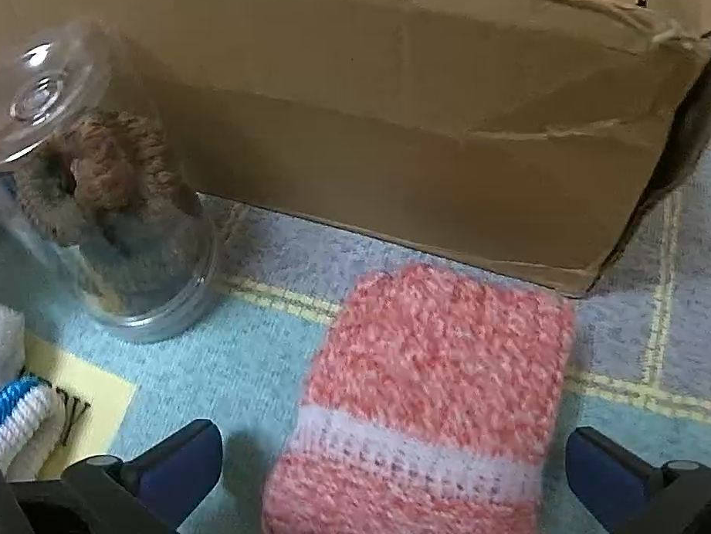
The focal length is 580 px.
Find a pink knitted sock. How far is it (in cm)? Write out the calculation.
Pixel: (404, 477)
Opposite edges: (299, 413), (545, 453)
Size in pixels = sqrt((545 - 299)**2 + (453 - 413)**2) = 249 px
Real size ~ 5.6 cm
Distance from the camera = focal length * real size / size in pixels = 580 * 5.6 / 249 = 13.0 cm
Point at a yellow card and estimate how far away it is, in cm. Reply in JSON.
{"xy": [104, 393], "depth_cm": 16.7}
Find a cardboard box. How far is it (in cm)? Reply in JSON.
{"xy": [502, 128], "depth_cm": 11.7}
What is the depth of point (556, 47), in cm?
9.4
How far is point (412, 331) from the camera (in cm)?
13.4
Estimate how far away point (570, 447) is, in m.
0.127
